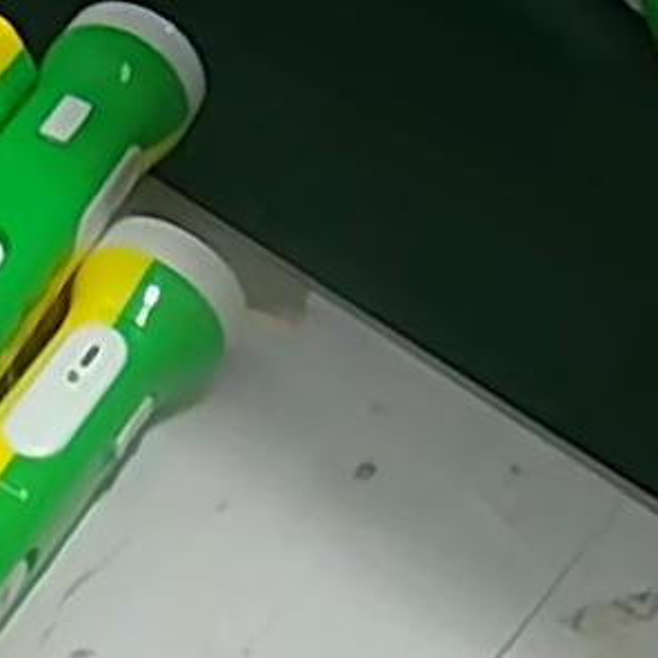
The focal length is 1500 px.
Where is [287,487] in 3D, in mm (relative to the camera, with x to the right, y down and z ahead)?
(-13, 49, 466)

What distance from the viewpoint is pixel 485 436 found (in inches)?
19.01

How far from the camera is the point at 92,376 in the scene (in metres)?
0.43

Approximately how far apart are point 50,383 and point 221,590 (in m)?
0.08

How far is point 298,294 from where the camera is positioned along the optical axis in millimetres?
511

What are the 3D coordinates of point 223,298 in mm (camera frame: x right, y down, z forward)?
(-33, -9, 470)

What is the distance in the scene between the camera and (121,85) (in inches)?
18.87

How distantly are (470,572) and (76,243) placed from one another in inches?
6.02

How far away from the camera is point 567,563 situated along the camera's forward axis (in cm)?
45.8

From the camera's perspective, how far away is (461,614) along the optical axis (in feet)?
1.46

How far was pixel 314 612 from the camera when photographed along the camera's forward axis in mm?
439

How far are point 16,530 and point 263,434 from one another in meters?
0.10

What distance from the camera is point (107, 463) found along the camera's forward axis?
0.44 metres

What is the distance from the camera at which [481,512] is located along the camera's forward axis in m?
0.47

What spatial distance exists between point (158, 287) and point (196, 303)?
1.4 cm

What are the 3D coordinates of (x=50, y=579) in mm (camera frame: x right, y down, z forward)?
(-82, 73, 434)
